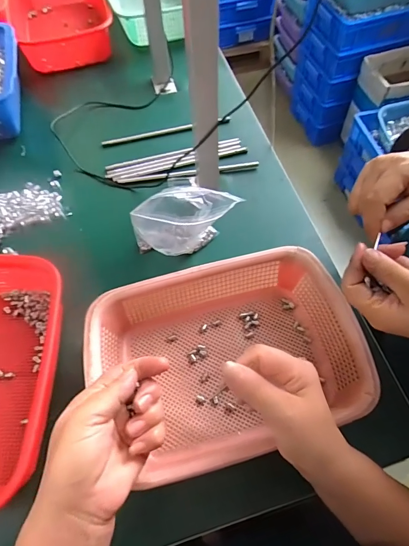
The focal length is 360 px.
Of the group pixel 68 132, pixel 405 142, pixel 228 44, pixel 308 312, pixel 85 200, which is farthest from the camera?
pixel 228 44

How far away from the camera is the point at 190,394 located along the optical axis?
43.5cm

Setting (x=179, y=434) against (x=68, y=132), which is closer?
(x=179, y=434)

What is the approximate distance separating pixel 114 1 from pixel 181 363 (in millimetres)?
906

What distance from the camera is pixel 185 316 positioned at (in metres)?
0.49

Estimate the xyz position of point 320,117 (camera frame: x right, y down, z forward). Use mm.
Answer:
(563, -746, 1737)

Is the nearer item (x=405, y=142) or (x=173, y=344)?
(x=405, y=142)

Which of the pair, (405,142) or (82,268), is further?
(82,268)

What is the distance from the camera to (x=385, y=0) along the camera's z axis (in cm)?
145.3

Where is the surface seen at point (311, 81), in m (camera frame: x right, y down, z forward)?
(0.509, -0.904, 1.723)

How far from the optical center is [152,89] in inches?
29.85

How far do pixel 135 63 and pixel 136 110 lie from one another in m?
0.18

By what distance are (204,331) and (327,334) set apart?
0.16m

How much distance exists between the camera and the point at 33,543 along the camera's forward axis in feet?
0.79

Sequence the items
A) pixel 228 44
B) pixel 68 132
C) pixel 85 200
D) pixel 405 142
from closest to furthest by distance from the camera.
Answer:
pixel 405 142 < pixel 85 200 < pixel 68 132 < pixel 228 44

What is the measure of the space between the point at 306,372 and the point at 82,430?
0.18 meters

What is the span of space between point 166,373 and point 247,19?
7.348ft

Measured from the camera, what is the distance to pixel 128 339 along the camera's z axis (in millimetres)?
464

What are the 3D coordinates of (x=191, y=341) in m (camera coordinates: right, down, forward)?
(-0.017, 0.091, 0.466)

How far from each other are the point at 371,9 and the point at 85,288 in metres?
1.65

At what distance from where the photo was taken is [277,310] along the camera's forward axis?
482mm

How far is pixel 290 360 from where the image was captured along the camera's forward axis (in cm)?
28.6

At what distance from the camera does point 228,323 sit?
47.6cm
